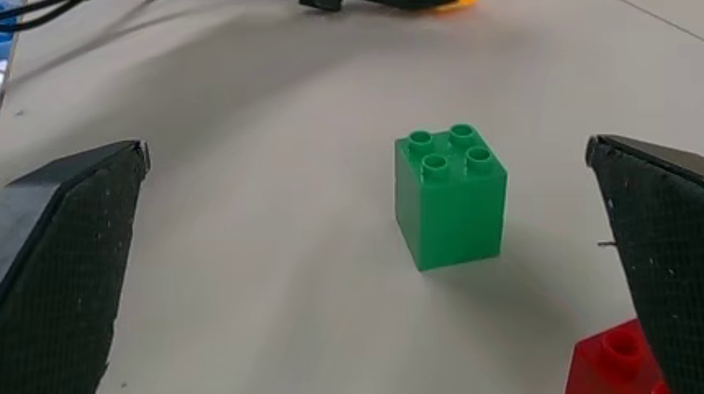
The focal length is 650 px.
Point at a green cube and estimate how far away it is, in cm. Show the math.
Location: (451, 182)
Edges: (442, 134), (461, 261)
Apparent span = √((461 - 442)² + (261 - 134)²) = 128 px
Real span ≈ 4.7 cm
Distance = focal length · real span / apparent span = 650 · 4.7 / 128 = 23.9 cm
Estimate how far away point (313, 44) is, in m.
0.41
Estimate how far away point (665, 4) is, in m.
0.44
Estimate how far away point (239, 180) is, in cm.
28.6
